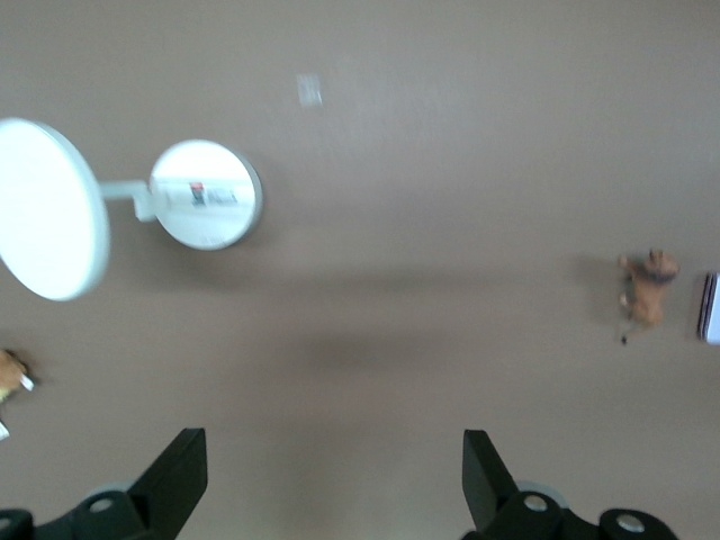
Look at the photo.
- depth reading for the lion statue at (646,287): 0.489 meters.
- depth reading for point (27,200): 0.284 meters.
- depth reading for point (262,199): 0.516 meters.
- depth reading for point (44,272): 0.294 meters.
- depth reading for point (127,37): 0.480 meters.
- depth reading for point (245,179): 0.483 meters.
